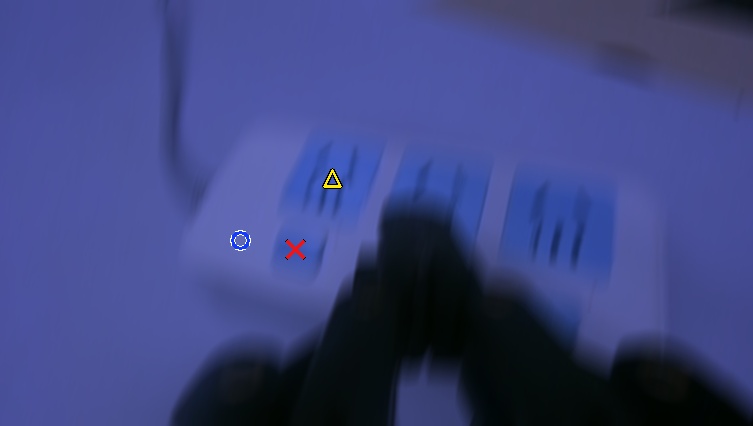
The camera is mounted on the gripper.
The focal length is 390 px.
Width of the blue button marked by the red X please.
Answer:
1.2cm
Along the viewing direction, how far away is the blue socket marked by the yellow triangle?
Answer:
15.3cm
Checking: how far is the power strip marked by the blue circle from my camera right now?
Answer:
14.5cm
